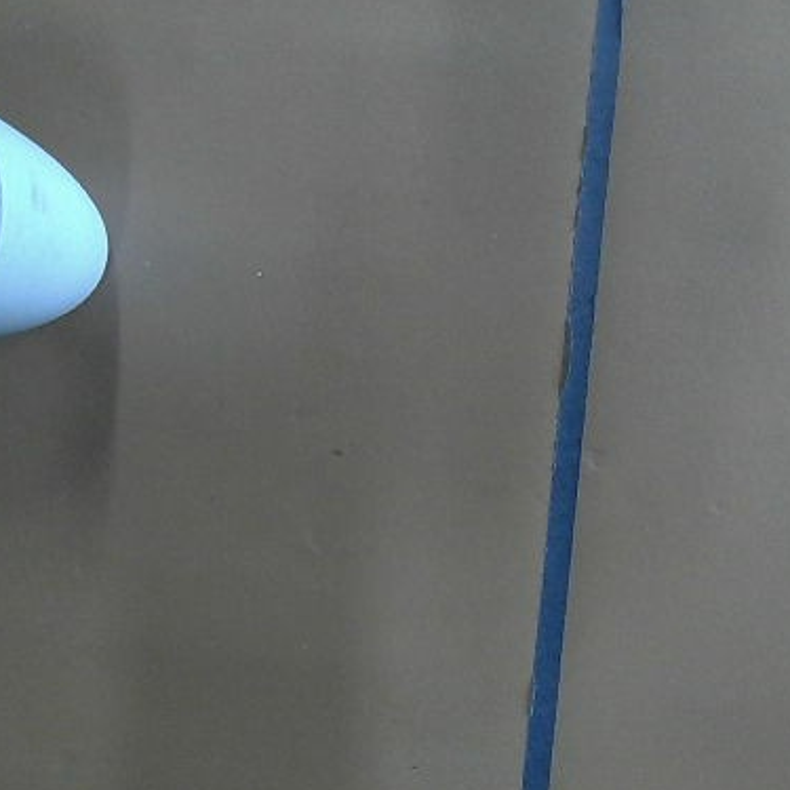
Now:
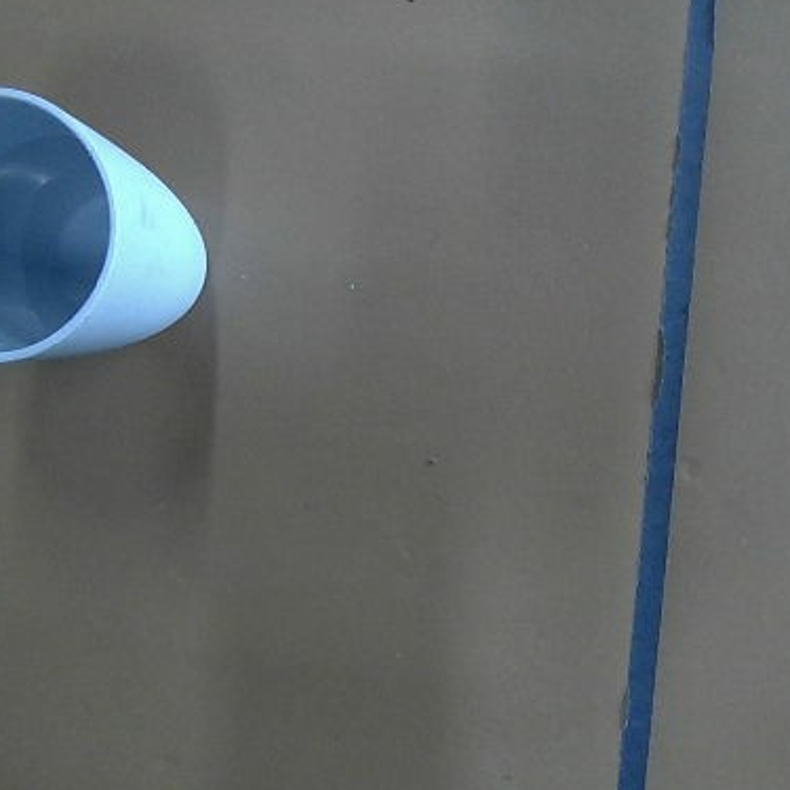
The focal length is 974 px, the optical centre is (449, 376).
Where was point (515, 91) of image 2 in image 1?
[424, 78]
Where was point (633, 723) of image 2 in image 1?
[539, 710]
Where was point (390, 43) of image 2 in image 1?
[299, 26]
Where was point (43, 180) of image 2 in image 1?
out of view
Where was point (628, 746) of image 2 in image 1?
[534, 733]
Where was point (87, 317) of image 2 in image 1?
out of view
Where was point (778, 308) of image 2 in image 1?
[682, 299]
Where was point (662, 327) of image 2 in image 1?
[569, 317]
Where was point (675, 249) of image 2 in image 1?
[582, 240]
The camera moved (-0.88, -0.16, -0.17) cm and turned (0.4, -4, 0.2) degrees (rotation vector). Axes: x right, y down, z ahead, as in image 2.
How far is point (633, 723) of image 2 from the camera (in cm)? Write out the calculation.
Match in image 1: (539, 710)
Lens distortion: small
Without the rotation = (539, 710) rotated by (-0.4, 4, -0.2) degrees = (610, 720)
Disparity in x = 610 - 633 = -23 px
Pixels from centre = 610 - 449 = 161 px
Depth = (focal length * move right - pixels from centre * move ahead) / disparity = (974 * (-0.88) - 161 * (-0.17)) / (-23) = (-857.12 - (-27.37)) / (-23) = -829.75 / (-23) = 36.1 cm
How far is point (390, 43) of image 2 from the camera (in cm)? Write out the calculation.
Match in image 1: (299, 26)
Lens distortion: small
Without the rotation = (299, 26) rotated by (-0.4, 4, -0.2) degrees = (367, 37)
Disparity in x = 367 - 390 = -23 px
Pixels from centre = 367 - 449 = -82 px
Depth = (focal length * move right - pixels from centre * move ahead) / disparity = (974 * (-0.88) - (-82) * (-0.17)) / (-23) = (-857.12 - 13.94) / (-23) = -871.06 / (-23) = 37.9 cm
